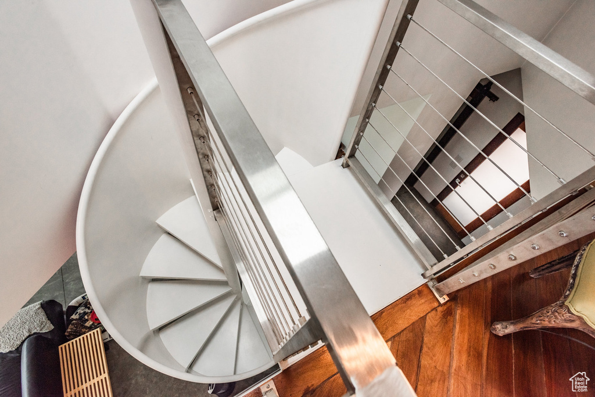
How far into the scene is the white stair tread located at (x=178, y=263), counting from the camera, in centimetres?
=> 307.0 cm
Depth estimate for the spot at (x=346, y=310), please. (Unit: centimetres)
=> 81.6 cm
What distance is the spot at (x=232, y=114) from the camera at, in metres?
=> 0.956 m
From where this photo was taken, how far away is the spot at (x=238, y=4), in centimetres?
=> 224.9 cm
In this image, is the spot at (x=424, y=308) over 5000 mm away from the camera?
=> Nope
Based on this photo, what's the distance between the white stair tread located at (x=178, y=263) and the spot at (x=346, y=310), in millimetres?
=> 2542 mm
